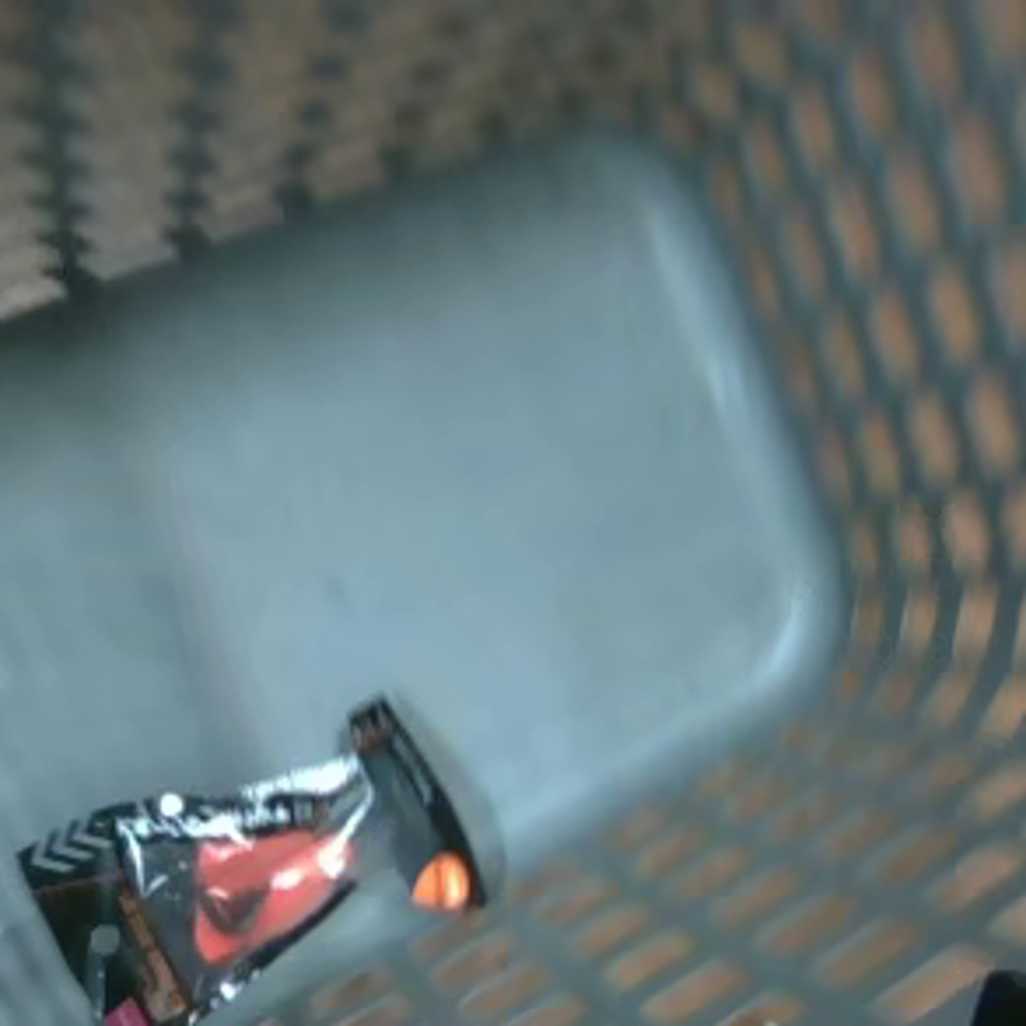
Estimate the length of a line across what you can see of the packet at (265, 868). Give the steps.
Real size ≈ 12.6 cm
Endpoints: (69, 960), (444, 786)
Size in the image = √((444 − 69)² + (960 − 786)²) = 413 px
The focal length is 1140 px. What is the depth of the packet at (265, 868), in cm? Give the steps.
Depth = focal length × real size ÷ size in the image = 1140 × 12.6 ÷ 413 = 34.8 cm
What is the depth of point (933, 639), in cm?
38.1
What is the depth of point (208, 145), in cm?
29.0
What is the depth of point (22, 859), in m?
0.343
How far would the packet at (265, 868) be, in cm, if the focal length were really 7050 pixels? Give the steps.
Depth = focal length × real size ÷ size in the image = 7050 × 12.6 ÷ 413 = 215.1 cm
